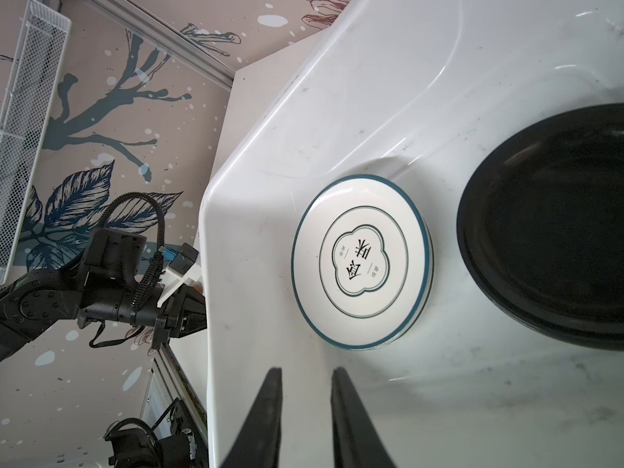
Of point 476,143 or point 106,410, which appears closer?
point 476,143

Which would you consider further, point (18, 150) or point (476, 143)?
point (18, 150)

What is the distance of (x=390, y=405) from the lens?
272mm

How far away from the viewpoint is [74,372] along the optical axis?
2.061 ft

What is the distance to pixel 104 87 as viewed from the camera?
563 mm

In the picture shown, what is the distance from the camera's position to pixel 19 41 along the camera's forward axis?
438 mm

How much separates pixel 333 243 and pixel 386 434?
0.633ft

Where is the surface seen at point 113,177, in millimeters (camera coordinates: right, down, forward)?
(-470, -126, 606)

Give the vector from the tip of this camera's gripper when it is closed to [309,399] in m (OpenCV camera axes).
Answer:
(0.000, 0.128, 0.208)

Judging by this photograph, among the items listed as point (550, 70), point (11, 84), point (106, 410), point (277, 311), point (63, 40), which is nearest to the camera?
point (550, 70)

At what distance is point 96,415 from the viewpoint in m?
0.680

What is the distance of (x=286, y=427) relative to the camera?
27.0cm

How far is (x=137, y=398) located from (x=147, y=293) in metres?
0.575

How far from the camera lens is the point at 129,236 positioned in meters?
0.390

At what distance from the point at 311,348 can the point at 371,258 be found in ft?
0.453

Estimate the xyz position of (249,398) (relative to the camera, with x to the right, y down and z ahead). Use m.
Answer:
(-0.063, 0.153, 0.262)

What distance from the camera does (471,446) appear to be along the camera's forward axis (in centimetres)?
21.9

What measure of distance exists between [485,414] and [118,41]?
33.62 inches

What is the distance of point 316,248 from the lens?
0.346 meters

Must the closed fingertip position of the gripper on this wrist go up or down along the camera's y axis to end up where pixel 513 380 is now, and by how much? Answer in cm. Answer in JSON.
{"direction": "down", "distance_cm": 5.9}

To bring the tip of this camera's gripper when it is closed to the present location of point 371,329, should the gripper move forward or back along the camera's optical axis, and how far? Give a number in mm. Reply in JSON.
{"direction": "forward", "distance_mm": 175}

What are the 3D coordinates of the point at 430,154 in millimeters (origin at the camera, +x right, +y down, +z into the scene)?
(127, -80, 285)

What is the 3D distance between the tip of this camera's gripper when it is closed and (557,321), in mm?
191

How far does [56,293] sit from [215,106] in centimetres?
57.5

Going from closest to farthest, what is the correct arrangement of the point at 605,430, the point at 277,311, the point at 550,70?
the point at 605,430, the point at 550,70, the point at 277,311

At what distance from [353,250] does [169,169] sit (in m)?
0.595

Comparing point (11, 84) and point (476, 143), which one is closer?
point (476, 143)
